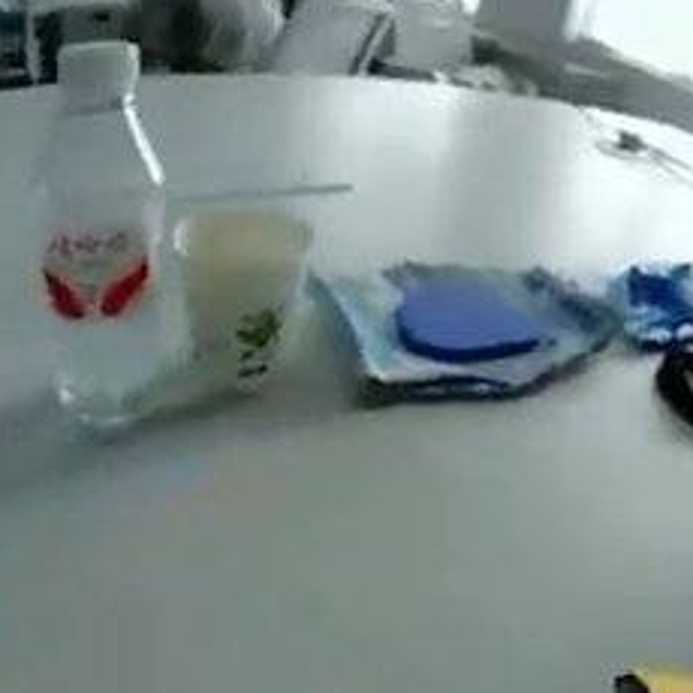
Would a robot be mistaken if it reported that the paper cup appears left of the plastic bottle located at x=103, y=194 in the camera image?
yes
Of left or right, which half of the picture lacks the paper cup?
right
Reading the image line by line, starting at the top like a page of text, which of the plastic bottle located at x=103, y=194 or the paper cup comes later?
the paper cup
